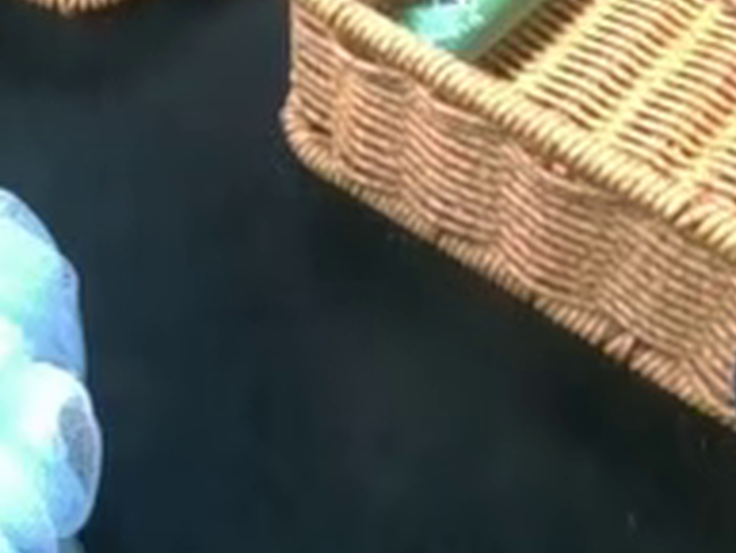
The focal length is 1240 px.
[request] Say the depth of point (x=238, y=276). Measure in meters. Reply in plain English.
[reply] The camera is separated from point (x=238, y=276) by 0.354 meters.
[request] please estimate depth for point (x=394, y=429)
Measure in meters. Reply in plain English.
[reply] From the viewpoint of this photo, point (x=394, y=429) is 0.327 meters away.
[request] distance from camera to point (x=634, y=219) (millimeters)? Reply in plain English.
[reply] The estimated depth of point (x=634, y=219) from the camera is 305 millimeters.
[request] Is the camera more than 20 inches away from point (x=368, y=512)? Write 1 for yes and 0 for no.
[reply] 0
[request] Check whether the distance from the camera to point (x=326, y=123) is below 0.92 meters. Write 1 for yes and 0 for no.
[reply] 1
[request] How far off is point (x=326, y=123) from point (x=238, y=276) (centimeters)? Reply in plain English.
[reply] Taking depth into account, point (x=238, y=276) and point (x=326, y=123) are 5.3 centimeters apart.
